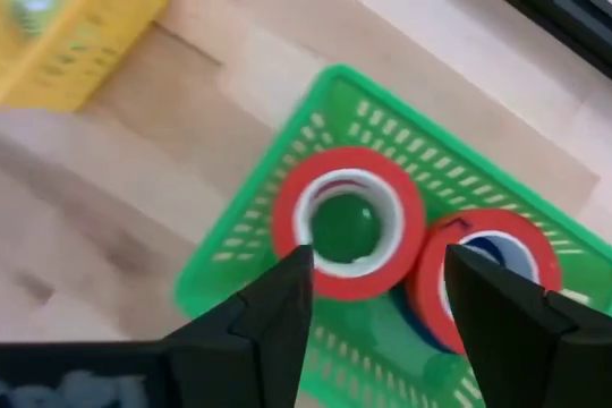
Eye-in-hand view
For pointing at the red tape roll at (343, 170), the required shift in the wrist image is up.
I need to move sideways to line up with the yellow basket at (49, 71), and the move is 136 millimeters left.
In the tool frame, the yellow basket at (49, 71)'s up/down displacement from the approach line is 54 millimeters up.
For the jaws to reach the green basket at (373, 367), they need to travel 0 millimeters left, 92 millimeters down and 54 millimeters forward.
The arm's lateral step to align the jaws with the red tape roll at (343, 170) is 14 millimeters left.
